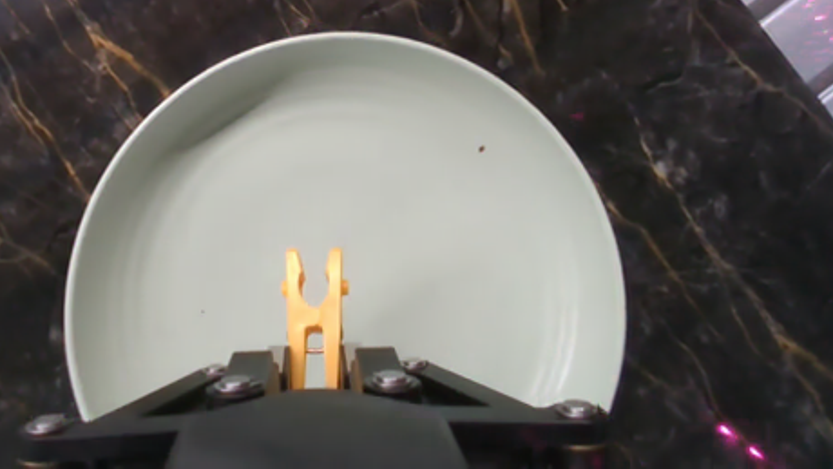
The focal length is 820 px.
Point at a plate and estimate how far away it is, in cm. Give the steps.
Position in the image: (344, 142)
Opposite edges: (81, 229), (606, 216)
Apparent size = √((606 − 81)² + (229 − 216)²) = 525 px
True size ≈ 18.7 cm
Depth = focal length × true size ÷ apparent size = 820 × 18.7 ÷ 525 = 29.2 cm
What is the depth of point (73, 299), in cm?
28.4
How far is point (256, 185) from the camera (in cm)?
31.6
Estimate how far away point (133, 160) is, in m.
0.293
